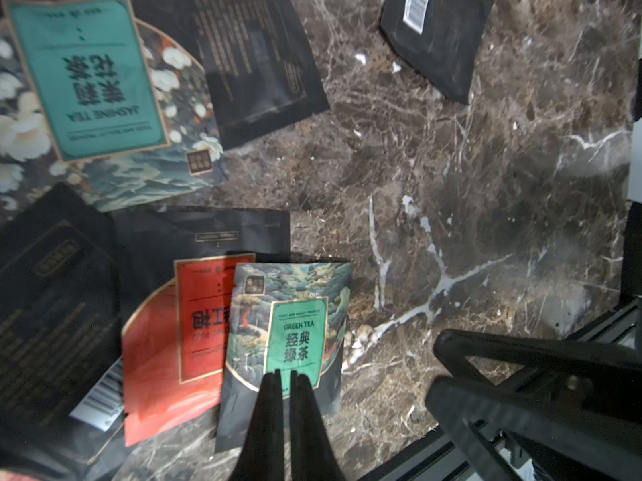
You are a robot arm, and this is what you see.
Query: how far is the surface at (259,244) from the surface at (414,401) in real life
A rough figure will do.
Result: 17 centimeters
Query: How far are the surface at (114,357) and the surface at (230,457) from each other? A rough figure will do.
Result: 8 centimeters
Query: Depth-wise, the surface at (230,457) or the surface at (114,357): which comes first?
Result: The surface at (114,357)
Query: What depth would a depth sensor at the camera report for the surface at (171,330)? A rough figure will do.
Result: 11 centimeters
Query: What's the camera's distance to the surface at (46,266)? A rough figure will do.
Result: 9 centimeters
